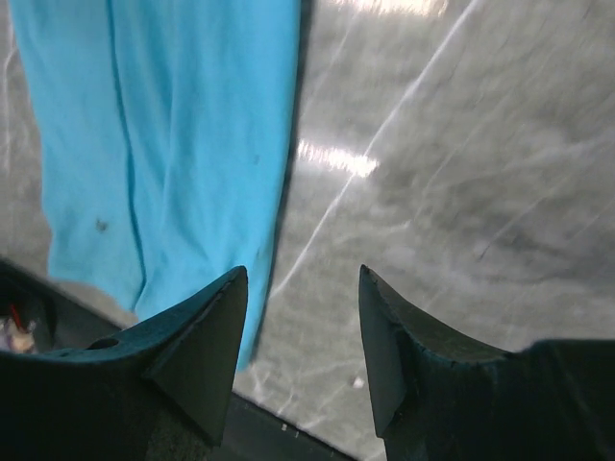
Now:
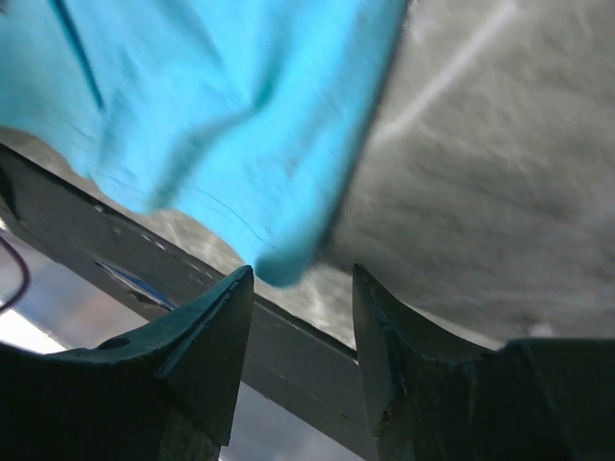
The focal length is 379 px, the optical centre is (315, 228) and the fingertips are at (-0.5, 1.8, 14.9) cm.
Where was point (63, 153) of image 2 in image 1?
[113, 294]
